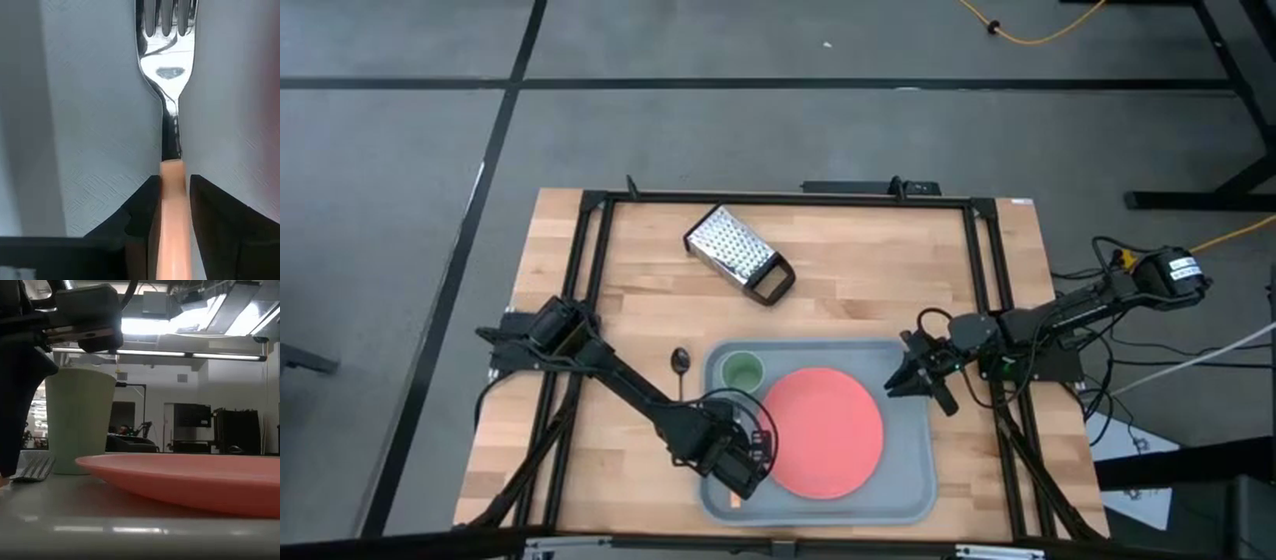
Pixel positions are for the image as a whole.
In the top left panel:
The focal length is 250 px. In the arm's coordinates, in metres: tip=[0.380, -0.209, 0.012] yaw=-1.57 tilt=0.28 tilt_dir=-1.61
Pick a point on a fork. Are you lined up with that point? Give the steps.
Fork: pixel (167, 70)
Where the gripper would land: (171, 186)
Offset right in the image ≈ 0.001 m
Offset up in the image ≈ 0.048 m
Image right, in the arm's axes = (cos(yaw), sin(yaw)) = (cos(-1.57), sin(-1.57)) = (0.001, -1.000)
Image up, in the arm's axes = (-sin(yaw), cos(yaw)) = (1.000, 0.001)
Move = offset right × image right + offset up × image up = 0.001 × (0.001, -1.000) + 0.048 × (1.000, 0.001) = (0.048, -0.001) m
Target = tip + move = (0.380, -0.209) + (0.048, -0.001) = (0.428, -0.210) m
Length of the move = √(0.048² + (-0.001)²) = 0.048 m
Lined up (within 0.02 m)? 0.048 ≥ 0.02, so no
